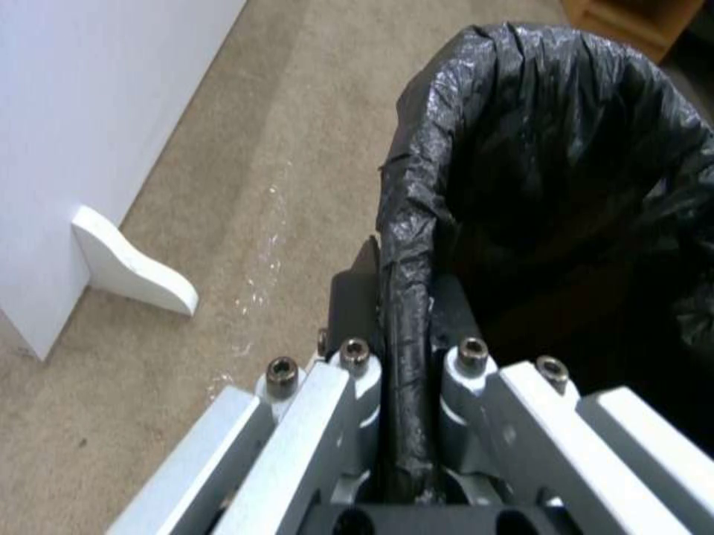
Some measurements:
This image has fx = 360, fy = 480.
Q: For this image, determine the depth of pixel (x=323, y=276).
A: ~0.606 m
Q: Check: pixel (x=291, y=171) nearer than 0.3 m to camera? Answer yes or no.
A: no
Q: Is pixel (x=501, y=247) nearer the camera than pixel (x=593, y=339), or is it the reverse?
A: pixel (x=501, y=247)
